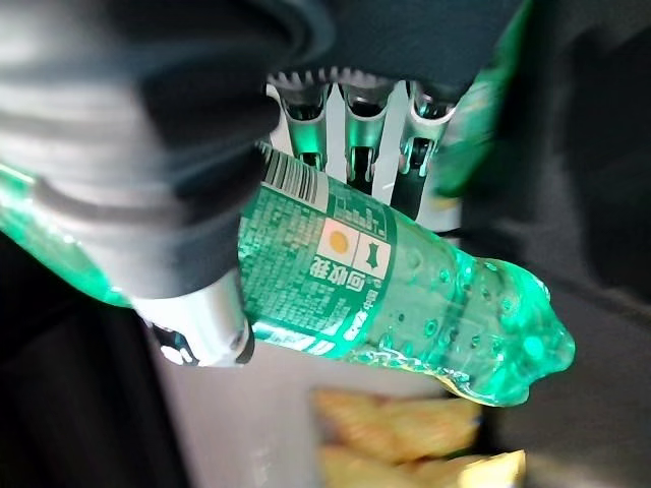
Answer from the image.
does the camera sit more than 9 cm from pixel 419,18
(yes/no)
No

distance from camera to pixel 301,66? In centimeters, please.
6.7 cm

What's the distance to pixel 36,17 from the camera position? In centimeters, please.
3.7 cm

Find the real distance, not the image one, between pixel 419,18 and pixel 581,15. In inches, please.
9.1 in

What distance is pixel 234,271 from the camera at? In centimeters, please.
8.2 cm

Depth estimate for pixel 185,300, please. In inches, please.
2.9 in

